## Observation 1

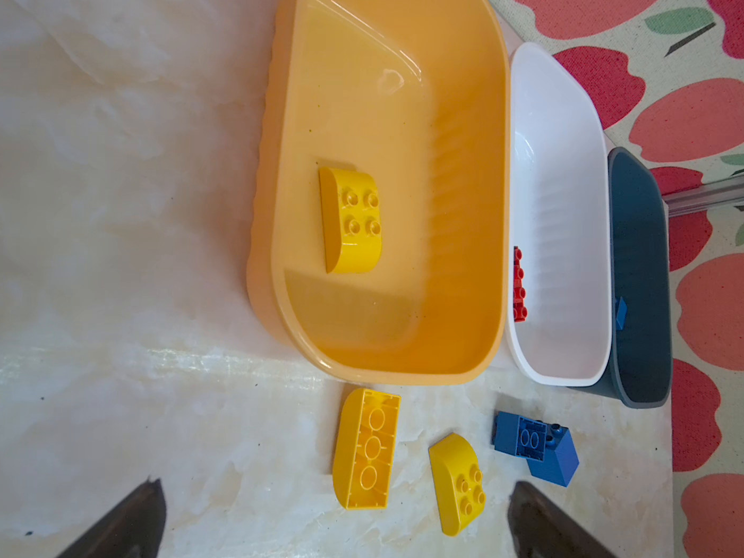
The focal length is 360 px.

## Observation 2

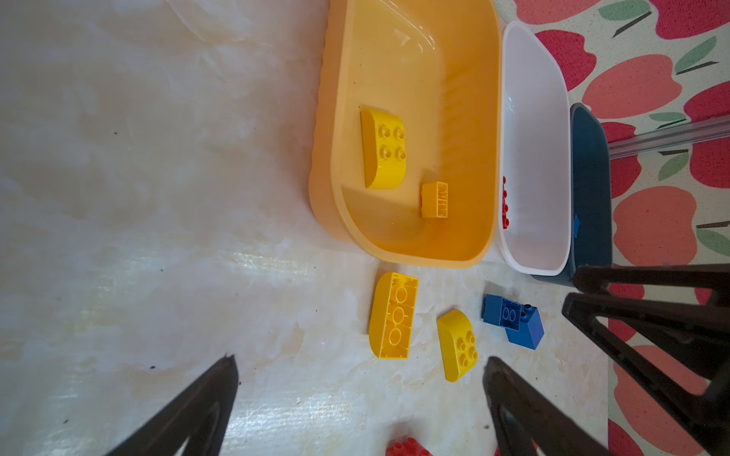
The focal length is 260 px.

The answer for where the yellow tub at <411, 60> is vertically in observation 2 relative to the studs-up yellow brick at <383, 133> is up.
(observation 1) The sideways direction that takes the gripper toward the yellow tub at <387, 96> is right.
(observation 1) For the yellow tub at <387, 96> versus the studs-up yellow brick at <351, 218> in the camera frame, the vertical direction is up.
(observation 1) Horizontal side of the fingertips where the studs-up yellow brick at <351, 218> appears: right
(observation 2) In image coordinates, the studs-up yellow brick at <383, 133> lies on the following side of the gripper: right.
